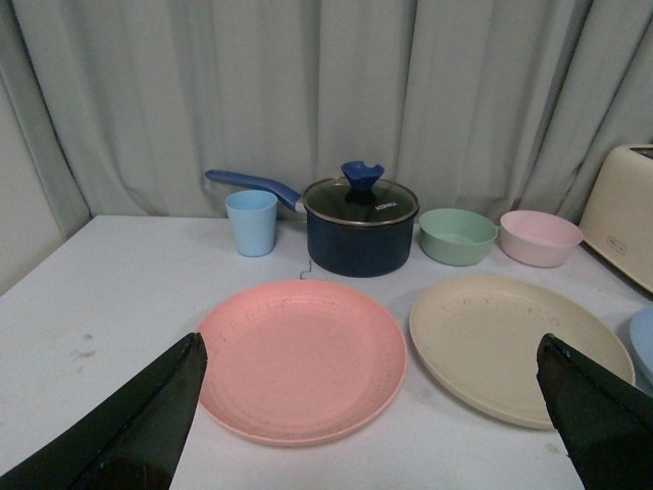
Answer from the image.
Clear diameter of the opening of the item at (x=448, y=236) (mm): 112 millimeters
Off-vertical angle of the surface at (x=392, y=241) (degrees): 6°
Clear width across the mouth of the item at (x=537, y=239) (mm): 115 millimeters
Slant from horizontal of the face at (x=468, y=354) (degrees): 2°
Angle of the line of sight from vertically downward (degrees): 60°
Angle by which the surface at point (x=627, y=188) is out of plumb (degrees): 2°
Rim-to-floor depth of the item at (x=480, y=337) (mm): 24 millimeters
